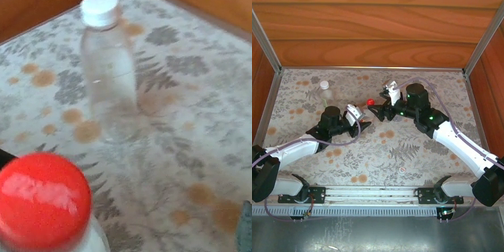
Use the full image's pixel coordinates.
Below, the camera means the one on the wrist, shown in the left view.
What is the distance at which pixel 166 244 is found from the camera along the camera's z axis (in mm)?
389

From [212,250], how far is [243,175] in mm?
104

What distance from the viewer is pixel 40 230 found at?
0.296ft

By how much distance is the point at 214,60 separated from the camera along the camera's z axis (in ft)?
1.90

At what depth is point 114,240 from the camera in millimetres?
395

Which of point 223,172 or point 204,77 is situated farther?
point 204,77

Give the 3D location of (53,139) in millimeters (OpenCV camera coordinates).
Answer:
(-105, 20, 492)

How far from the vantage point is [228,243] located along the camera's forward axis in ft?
1.27

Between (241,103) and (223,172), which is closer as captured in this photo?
(223,172)

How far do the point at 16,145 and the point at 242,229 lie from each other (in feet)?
1.43

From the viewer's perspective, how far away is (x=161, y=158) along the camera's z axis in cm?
46.2

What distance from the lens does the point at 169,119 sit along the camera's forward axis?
0.50 m

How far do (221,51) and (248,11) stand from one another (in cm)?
10.2

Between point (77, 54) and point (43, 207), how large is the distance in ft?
1.80

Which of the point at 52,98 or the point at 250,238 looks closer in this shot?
the point at 250,238

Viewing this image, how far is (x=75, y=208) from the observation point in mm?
95

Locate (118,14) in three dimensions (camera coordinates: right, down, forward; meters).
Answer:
(-0.008, -0.113, 0.349)
